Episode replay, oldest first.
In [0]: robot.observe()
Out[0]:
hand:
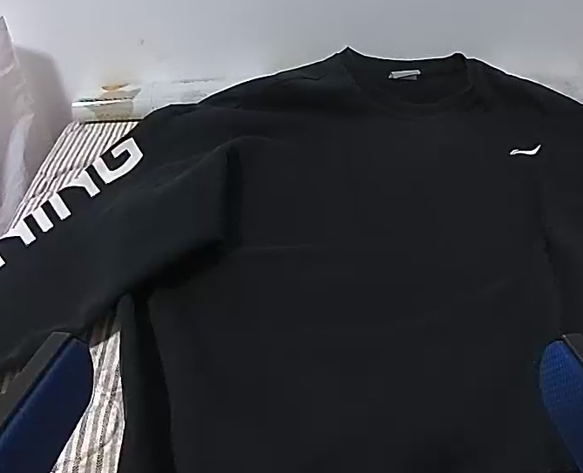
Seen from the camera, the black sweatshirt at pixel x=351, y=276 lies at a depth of 0.445 m.
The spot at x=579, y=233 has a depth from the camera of 0.457 m.
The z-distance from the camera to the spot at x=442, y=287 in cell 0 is 0.428 m.
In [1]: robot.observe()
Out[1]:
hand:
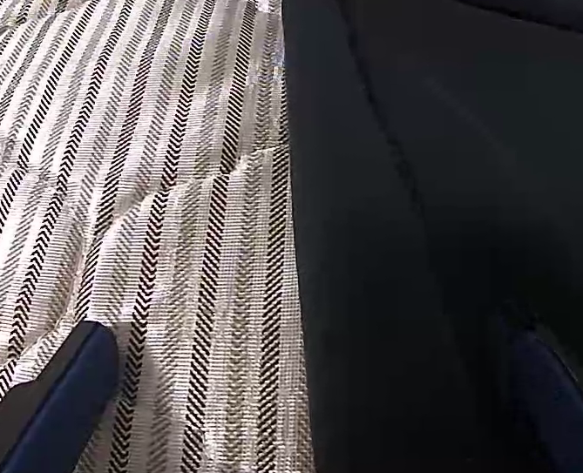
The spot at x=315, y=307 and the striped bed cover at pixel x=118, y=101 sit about 0.092 m from each other.
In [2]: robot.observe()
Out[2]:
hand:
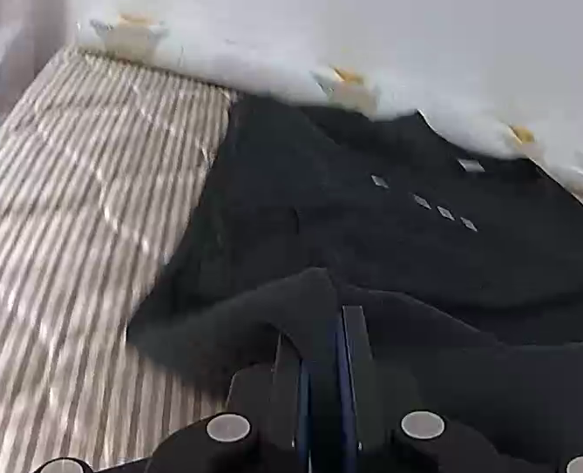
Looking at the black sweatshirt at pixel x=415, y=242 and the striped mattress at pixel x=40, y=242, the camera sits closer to the striped mattress.
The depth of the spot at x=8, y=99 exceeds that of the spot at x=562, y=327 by 0.093 m.
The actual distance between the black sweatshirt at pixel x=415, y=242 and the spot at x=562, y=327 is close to 0.146 m.
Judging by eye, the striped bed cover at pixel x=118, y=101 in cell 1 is 0.155 m from the camera.
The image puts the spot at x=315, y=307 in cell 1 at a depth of 0.111 m.
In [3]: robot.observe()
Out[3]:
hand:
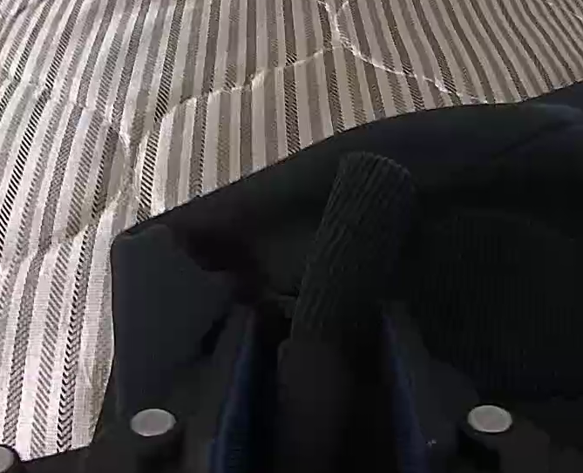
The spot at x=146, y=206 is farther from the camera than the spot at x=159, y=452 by 0.086 m.
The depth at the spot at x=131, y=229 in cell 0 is 0.472 m.
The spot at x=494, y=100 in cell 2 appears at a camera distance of 0.635 m.
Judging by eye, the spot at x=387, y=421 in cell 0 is 0.336 m from the camera.
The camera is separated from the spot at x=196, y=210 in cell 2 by 0.366 m.
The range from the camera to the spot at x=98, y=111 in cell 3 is 0.179 m.
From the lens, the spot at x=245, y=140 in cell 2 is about 0.433 m away.
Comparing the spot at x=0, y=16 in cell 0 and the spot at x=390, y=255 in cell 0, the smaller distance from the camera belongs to the spot at x=390, y=255 in cell 0.
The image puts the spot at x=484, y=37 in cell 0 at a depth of 0.662 m.
